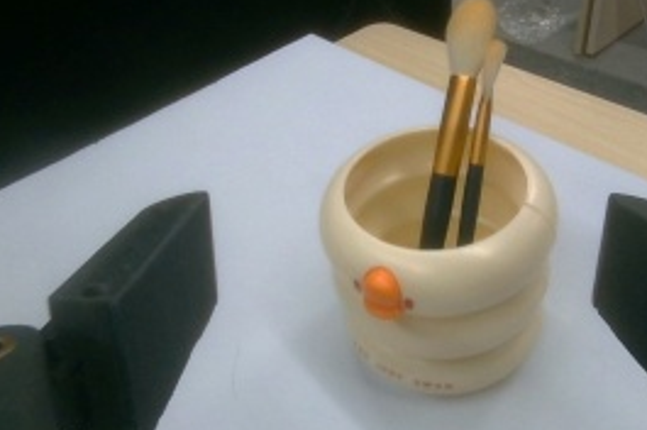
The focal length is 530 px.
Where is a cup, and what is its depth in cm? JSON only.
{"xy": [440, 304], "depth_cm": 20.1}
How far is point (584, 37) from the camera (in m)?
1.604
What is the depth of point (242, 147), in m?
0.436
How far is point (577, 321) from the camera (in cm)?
27.7
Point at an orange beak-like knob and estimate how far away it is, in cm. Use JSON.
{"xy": [379, 287], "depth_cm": 20.0}
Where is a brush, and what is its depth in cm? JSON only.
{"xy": [472, 20], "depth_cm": 22.1}
